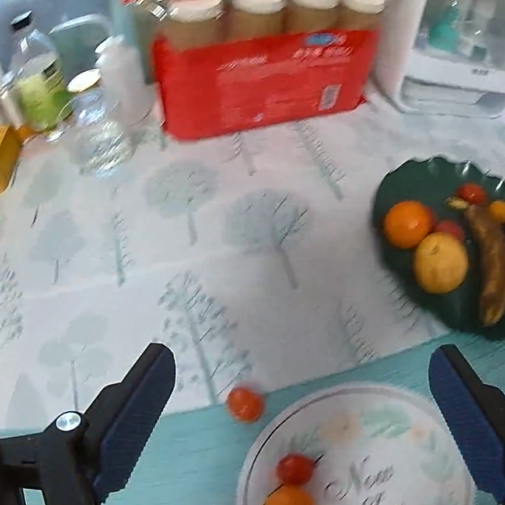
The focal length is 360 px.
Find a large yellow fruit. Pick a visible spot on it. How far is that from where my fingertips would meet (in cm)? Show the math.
Where the fingertips would meet: pixel (296, 346), depth ≈ 13.1 cm
Large yellow fruit: pixel (440, 259), depth ≈ 30.8 cm
Ahead = object depth − fingertip depth = 30.8 − 13.1 = 17.7 cm
Right of the fingertips ≈ 13.0 cm
Down from the fingertips ≈ -2.9 cm
Distance = √(ahead² + right² + down²) = √(17.7² + 13.0² + (-2.9)²) = 22.2 cm
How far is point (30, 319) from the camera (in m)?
0.29
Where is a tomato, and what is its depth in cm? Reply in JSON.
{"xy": [294, 469], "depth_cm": 22.9}
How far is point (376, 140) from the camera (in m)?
0.47
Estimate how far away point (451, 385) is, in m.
0.10
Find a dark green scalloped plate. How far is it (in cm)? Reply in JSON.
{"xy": [434, 179], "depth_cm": 41.2}
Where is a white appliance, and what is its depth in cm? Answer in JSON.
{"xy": [460, 40], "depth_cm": 41.7}
